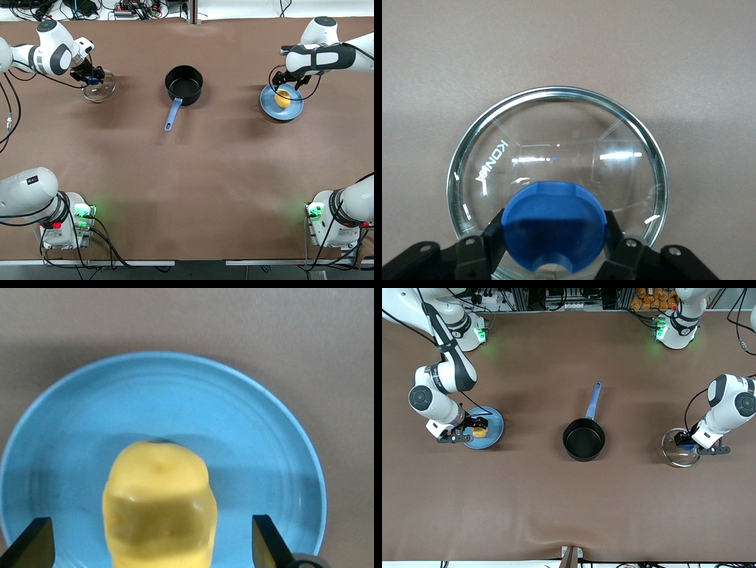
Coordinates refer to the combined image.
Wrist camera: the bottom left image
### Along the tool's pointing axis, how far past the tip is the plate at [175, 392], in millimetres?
45 millimetres

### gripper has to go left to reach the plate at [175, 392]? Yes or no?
No

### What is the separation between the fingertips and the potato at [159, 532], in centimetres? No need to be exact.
1 centimetre

